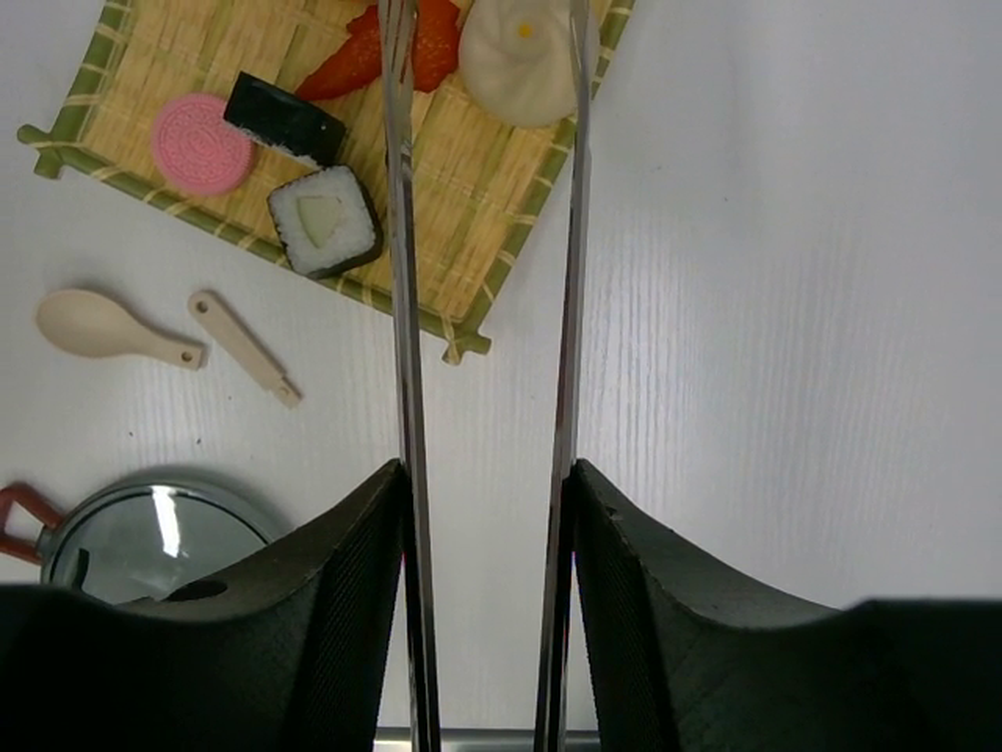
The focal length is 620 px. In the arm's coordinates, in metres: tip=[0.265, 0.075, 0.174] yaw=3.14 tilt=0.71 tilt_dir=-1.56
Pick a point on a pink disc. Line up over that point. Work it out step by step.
Pink disc: pixel (204, 155)
Spot straight below the gripper: (492, 369)
Offset right in the image ≈ -0.130 m
Offset up in the image ≈ 0.099 m
Image right, in the arm's axes = (cos(yaw), sin(yaw)) = (cos(3.14), sin(3.14)) = (-1.000, 0.002)
Image up, in the arm's axes = (-sin(yaw), cos(yaw)) = (-0.002, -1.000)
Move = offset right × image right + offset up × image up = -0.130 × (-1.000, 0.002) + 0.099 × (-0.002, -1.000) = (0.130, -0.099) m
Goal = tip + move = (0.265, 0.075) + (0.130, -0.099) = (0.395, -0.024) m
Distance to move = √(0.130² + (-0.099)²) = 0.163 m
Lined up before the move (within 0.02 m)? 0.163 ≥ 0.02, so no
